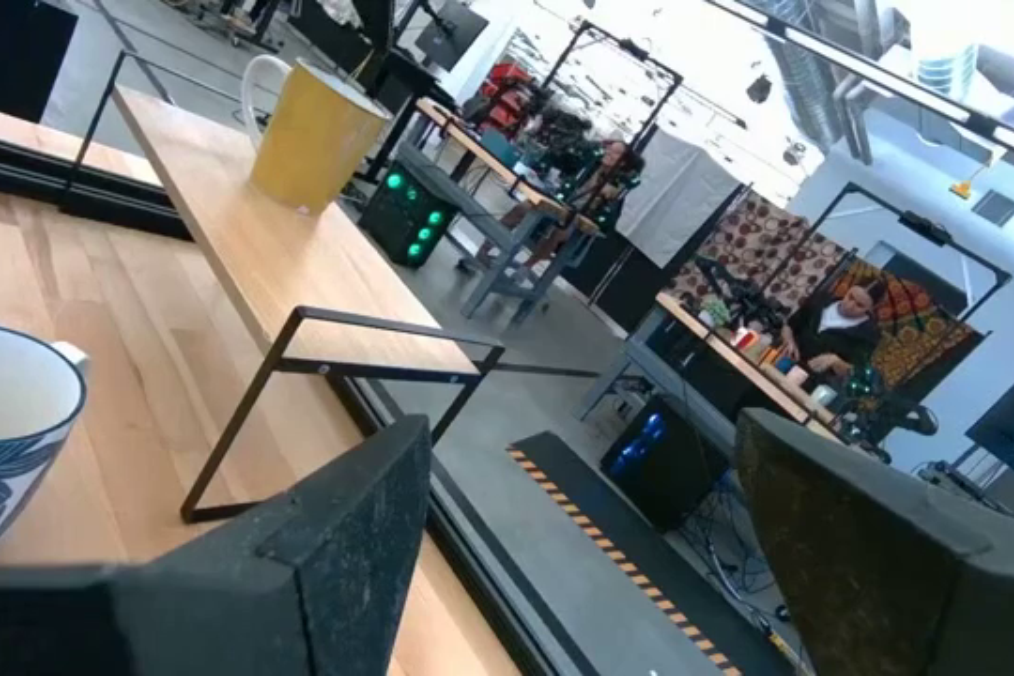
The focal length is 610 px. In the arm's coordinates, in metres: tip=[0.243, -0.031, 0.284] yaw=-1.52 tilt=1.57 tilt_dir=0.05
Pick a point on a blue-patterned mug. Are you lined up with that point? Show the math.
Blue-patterned mug: pixel (0, 378)
Spot straight below the gripper: below the image
Offset right in the image: about -0.184 m
Offset up in the image: about 0.173 m
Image right, in the arm's axes = (cos(yaw), sin(yaw)) = (cos(-1.52), sin(-1.52)) = (0.051, -0.999)
Image up, in the arm's axes = (-sin(yaw), cos(yaw)) = (0.999, 0.051)
Move = offset right * image right + offset up * image up = -0.184 * (0.051, -0.999) + 0.173 * (0.999, 0.051) = (0.163, 0.193) m
New position = tip + move = (0.243, -0.031) + (0.163, 0.193) = (0.406, 0.162) m
Distance to move = sqrt(0.163^2 + 0.193^2) = 0.253 m
Lined up (within 0.02 m)? 0.253 >= 0.02, so no
